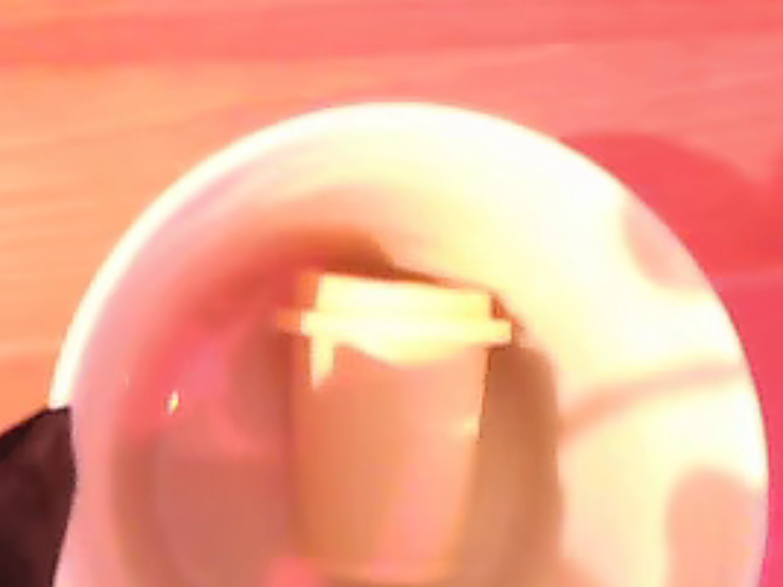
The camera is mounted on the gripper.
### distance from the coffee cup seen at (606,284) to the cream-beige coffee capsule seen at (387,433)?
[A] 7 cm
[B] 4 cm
B

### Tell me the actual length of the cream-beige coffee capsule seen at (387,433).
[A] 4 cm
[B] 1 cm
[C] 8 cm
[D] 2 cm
A

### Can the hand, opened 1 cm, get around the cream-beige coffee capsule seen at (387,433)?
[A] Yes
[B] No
B

